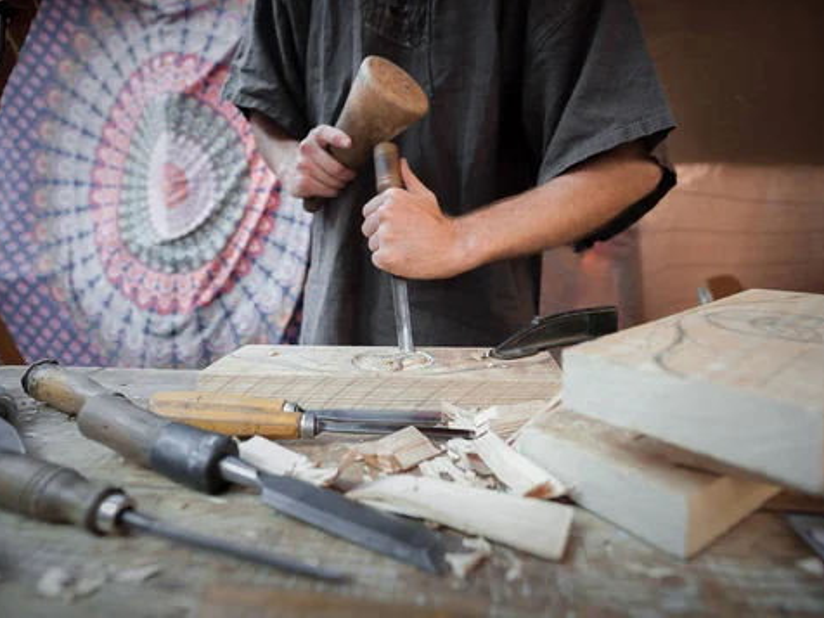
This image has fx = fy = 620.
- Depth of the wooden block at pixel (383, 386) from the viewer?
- approximately 57.3 cm
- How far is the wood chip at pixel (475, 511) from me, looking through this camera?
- approximately 38.3 cm
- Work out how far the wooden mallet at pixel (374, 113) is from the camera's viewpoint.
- approximately 68.8 cm
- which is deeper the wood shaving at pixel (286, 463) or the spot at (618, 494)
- the wood shaving at pixel (286, 463)
